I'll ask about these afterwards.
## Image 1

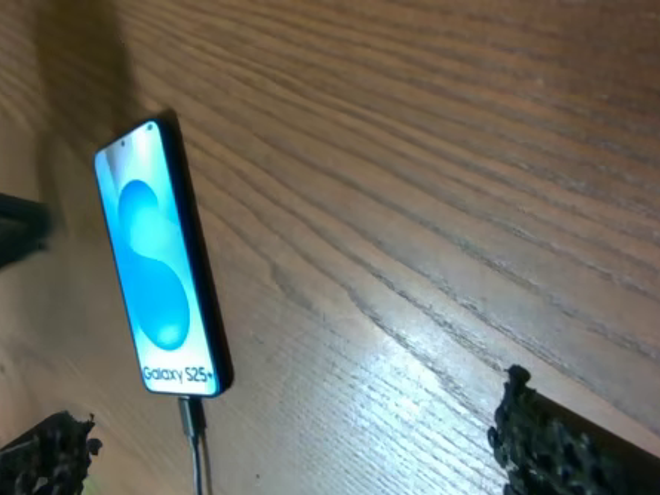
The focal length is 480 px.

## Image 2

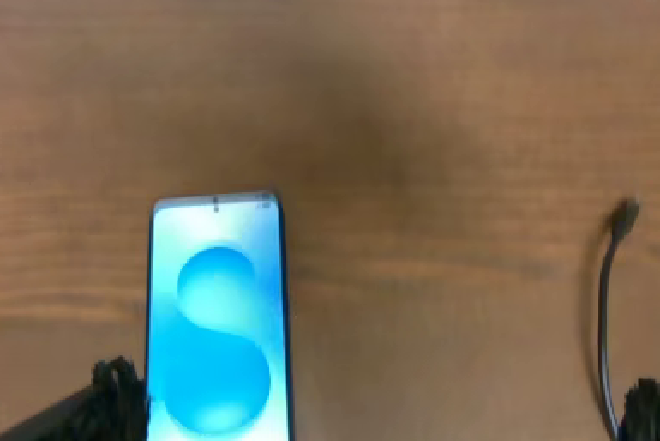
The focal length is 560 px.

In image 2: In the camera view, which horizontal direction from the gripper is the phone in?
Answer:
left
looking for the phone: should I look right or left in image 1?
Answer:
left
